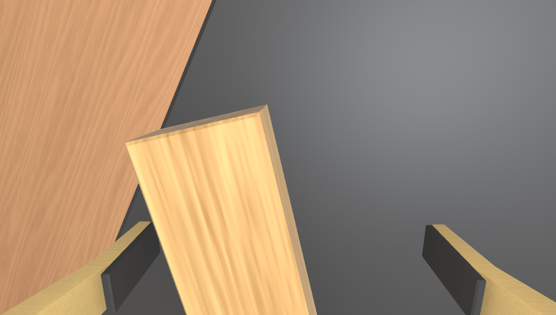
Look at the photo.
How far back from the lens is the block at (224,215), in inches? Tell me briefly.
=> About 3.7 inches from the camera.
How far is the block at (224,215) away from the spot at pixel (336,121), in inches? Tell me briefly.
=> Somewhere around 2.0 inches.
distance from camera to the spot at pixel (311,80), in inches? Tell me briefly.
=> Around 4.3 inches.
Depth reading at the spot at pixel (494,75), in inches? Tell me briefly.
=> 4.1 inches or so.
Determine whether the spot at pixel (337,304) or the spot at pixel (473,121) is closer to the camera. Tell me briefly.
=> That's the spot at pixel (473,121).
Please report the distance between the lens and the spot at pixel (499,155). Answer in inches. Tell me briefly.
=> About 4.4 inches from the camera.
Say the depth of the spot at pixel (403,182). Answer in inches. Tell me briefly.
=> 4.6 inches or so.
